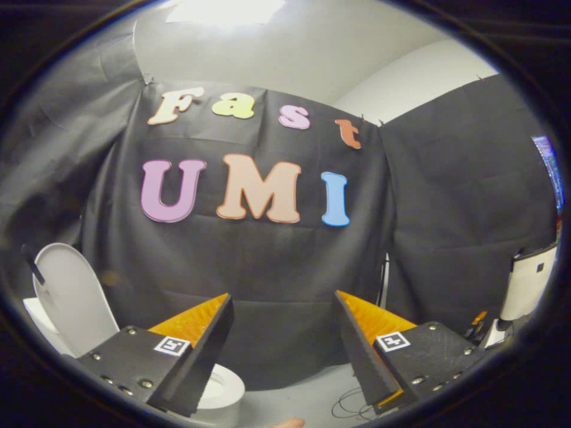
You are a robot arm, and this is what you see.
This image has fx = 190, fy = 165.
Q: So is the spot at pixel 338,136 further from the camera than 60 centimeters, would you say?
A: yes
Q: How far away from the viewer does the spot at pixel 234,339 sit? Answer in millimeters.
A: about 657 millimeters
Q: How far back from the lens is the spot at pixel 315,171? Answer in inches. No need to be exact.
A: about 39 inches
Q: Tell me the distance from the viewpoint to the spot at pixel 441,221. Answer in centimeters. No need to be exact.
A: about 82 centimeters
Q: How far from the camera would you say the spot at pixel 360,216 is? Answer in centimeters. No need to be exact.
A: about 97 centimeters
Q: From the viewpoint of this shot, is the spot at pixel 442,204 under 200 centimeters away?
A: yes
